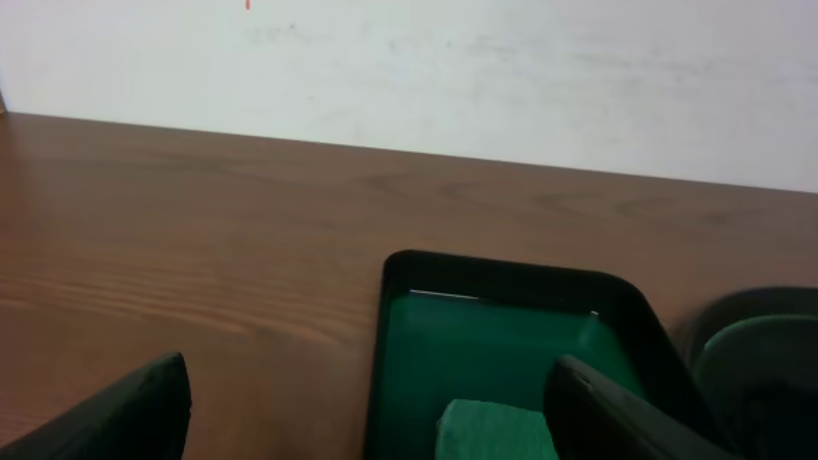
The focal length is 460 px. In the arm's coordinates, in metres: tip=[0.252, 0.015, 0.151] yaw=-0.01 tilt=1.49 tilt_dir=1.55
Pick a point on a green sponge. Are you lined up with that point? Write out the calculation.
Green sponge: at (493, 435)
Going straight down, the gripper lands: below the image
Gap right in the image ~ 0.077 m
Gap up in the image ~ 0.079 m
Image right, in the arm's axes = (cos(yaw), sin(yaw)) = (cos(-0.01), sin(-0.01)) = (1.000, -0.010)
Image up, in the arm's axes = (-sin(yaw), cos(yaw)) = (0.010, 1.000)
Move = gap right * image right + gap up * image up = 0.077 * (1.000, -0.010) + 0.079 * (0.010, 1.000) = (0.078, 0.078) m
New position = tip + move = (0.252, 0.015) + (0.078, 0.078) = (0.330, 0.093) m
Length of the move = sqrt(0.078**2 + 0.078**2) = 0.110 m
Lined up (within 0.02 m)? 0.110 >= 0.02, so no
